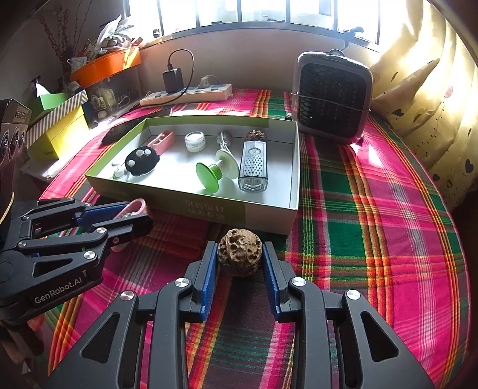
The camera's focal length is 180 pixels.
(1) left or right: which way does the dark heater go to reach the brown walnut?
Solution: Left.
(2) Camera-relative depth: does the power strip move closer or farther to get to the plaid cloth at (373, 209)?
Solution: Closer.
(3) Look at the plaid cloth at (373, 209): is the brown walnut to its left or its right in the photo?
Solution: Left.
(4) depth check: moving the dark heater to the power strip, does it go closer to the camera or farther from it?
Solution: Farther.
